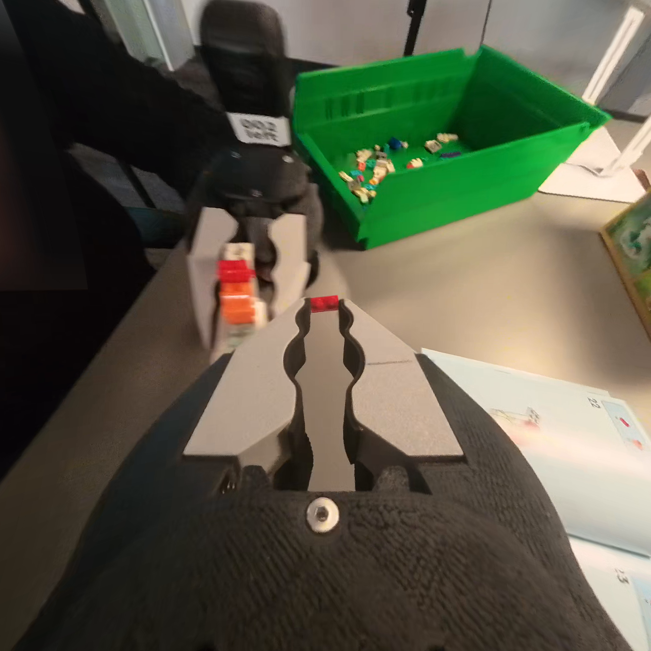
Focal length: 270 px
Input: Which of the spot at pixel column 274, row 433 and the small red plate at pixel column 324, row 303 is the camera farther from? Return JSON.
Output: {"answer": "small red plate at pixel column 324, row 303"}
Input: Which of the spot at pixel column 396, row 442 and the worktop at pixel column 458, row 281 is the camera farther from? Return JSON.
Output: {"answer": "worktop at pixel column 458, row 281"}
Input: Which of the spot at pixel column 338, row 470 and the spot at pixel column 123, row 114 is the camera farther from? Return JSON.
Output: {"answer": "spot at pixel column 123, row 114"}
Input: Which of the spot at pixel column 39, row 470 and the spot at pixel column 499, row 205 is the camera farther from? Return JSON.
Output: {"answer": "spot at pixel column 499, row 205"}
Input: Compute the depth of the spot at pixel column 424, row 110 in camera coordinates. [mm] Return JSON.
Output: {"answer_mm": 414}
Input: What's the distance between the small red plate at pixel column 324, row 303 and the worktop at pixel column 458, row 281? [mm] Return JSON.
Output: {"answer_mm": 221}
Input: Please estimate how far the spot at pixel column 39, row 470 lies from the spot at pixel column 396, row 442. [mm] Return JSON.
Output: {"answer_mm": 292}
